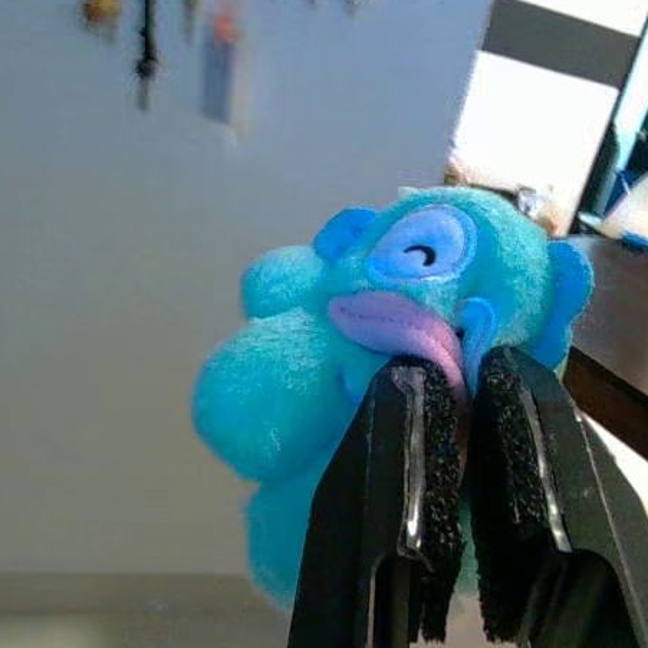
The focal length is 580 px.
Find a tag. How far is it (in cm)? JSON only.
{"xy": [220, 58], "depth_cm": 60.9}
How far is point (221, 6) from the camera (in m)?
0.590
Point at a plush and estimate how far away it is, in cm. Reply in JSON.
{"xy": [398, 319], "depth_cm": 10.4}
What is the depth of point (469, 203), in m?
0.123
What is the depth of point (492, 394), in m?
0.088
